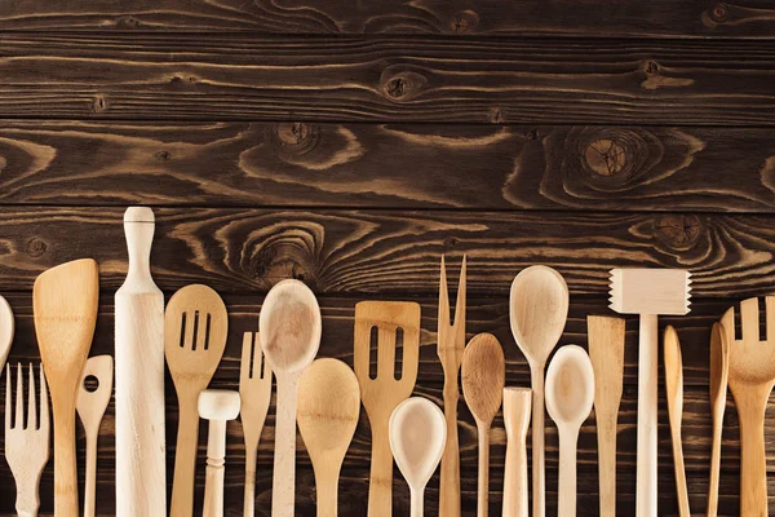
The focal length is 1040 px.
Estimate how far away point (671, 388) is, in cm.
101.9
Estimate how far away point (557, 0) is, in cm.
104.0
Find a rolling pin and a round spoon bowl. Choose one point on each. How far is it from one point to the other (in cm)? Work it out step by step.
Rolling pin: at (138, 378), depth ≈ 100.1 cm
Round spoon bowl: at (289, 326), depth ≈ 103.2 cm
Offset in the image plane ≈ 15.1 cm
Depth offset = 103.2 - 100.1 = 3.1 cm
Straight-line distance = √(offset in the image plane² + depth offset²) = √(15.1² + 3.1²) = 15.4 cm
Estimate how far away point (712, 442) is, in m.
1.032
